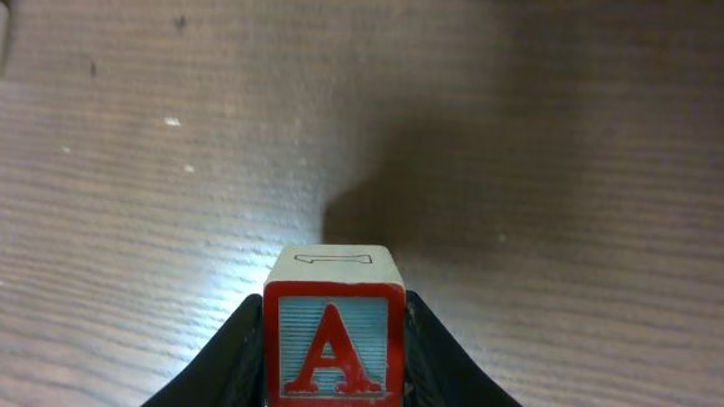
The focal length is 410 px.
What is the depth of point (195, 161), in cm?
14.3
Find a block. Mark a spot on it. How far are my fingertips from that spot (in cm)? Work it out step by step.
Where the fingertips would meet: at (325, 329), depth ≈ 9.5 cm
Block: at (333, 290), depth ≈ 8.4 cm
Ahead = object depth - fingertip depth = 8.4 - 9.5 = -1.1 cm
Right of the fingertips ≈ 0.2 cm
Down from the fingertips ≈ -1.2 cm
Total distance = √(ahead² + right² + down²) = √((-1.1)² + 0.2² + (-1.2)²) = 1.6 cm
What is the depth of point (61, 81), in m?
0.151
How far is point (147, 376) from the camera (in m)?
0.145
